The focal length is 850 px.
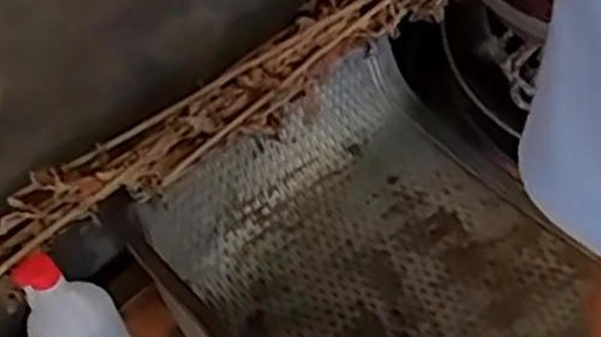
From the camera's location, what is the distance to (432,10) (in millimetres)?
1036

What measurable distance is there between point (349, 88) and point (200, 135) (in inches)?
11.60

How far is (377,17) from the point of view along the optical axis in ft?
3.222

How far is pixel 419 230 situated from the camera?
1.069m

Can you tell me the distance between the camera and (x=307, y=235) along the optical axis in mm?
1061

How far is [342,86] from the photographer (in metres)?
1.138

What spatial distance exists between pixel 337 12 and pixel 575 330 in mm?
449

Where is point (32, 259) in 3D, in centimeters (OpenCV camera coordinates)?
(-25.2, 8.7, 81.6)

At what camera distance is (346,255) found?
3.425 feet

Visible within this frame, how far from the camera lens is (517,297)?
98.2 centimetres

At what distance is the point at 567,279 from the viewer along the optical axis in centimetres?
100.0

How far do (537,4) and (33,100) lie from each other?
0.642m

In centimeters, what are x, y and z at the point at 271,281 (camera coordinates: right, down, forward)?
(-3.4, 13.7, 101.7)

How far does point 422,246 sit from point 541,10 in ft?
1.157

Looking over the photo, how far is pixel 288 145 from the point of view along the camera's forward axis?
1087mm

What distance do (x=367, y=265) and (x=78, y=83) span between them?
0.394 m

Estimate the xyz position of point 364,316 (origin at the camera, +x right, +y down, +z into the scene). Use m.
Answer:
(0.075, 0.174, 0.983)
